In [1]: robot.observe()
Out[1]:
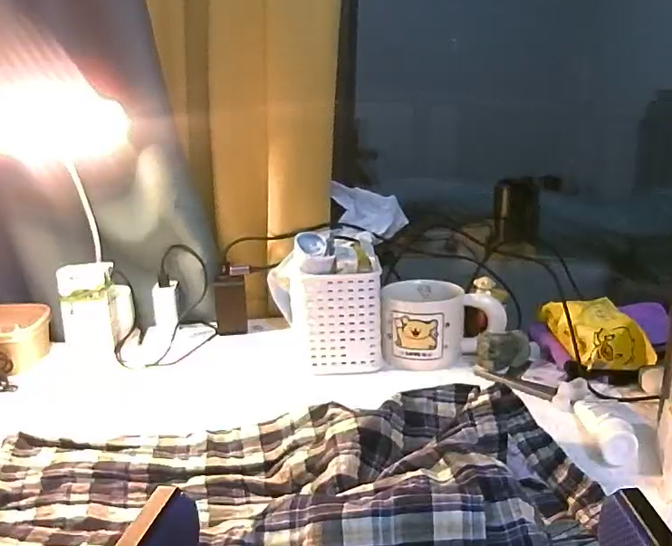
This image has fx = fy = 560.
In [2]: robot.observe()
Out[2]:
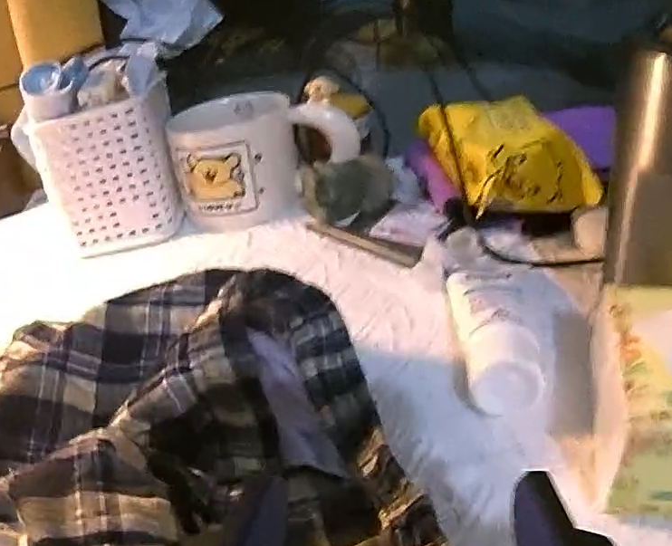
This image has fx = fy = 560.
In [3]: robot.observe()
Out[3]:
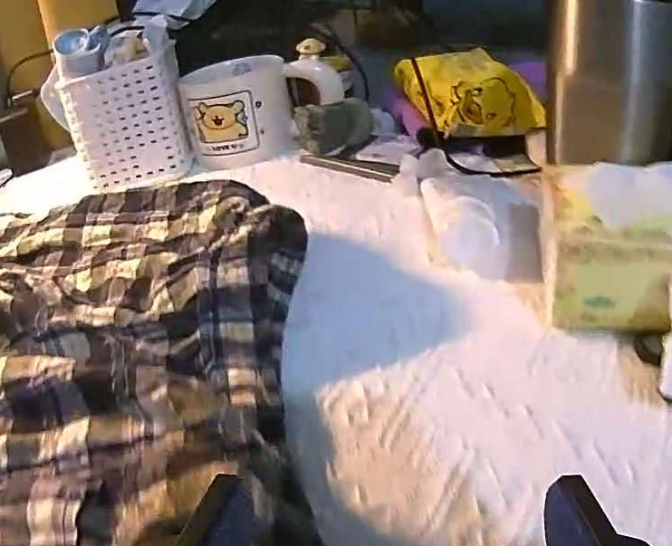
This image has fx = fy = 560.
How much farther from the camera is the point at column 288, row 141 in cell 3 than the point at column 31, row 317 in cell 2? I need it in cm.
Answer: 14.4
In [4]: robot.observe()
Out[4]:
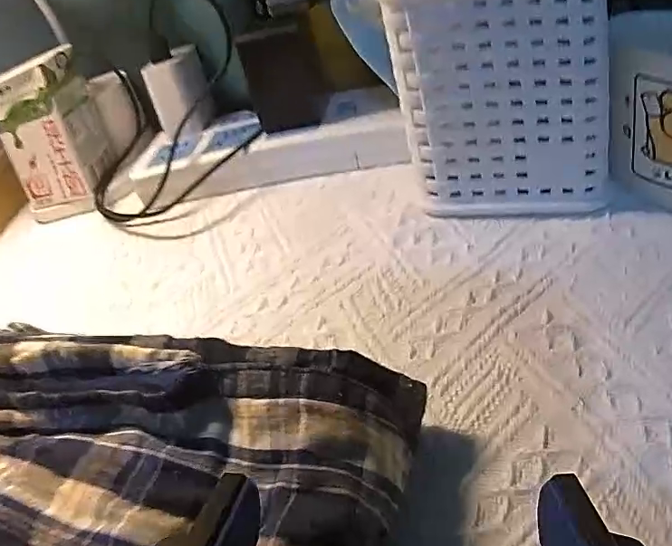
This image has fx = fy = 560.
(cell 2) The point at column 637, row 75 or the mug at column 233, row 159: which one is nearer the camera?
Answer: point at column 637, row 75
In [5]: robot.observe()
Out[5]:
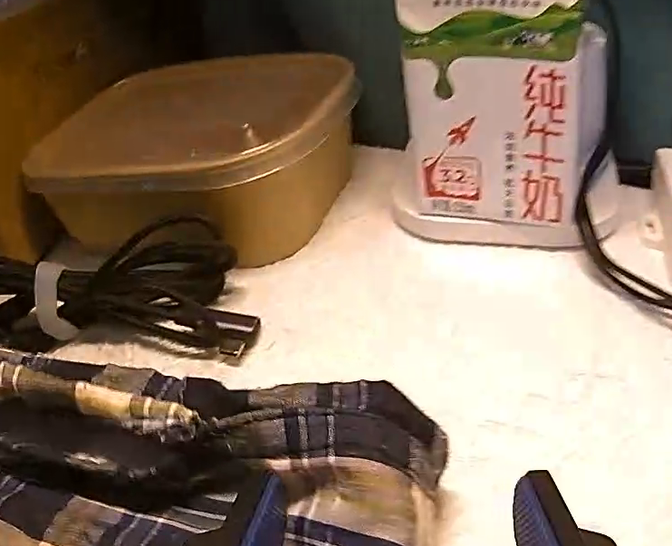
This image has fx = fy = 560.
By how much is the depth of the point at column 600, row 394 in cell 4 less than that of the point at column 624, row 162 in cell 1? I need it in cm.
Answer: 65.5
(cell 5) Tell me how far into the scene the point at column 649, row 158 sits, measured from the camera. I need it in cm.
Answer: 23.4
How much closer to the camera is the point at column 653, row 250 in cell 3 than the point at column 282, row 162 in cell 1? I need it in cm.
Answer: 41.7
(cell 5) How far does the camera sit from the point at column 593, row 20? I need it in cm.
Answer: 20.8
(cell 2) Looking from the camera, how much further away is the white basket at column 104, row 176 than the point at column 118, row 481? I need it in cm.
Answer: 24.0
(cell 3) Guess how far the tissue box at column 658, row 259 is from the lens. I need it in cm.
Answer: 21.4
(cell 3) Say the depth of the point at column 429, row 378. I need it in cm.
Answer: 24.1
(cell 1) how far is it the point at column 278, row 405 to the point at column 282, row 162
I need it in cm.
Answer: 27.2
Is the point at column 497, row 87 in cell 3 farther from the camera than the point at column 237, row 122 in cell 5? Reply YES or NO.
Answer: YES
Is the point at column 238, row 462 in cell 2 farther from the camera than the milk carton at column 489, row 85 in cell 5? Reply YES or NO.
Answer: YES
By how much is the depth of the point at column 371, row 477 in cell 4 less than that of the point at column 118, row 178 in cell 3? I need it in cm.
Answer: 32.6
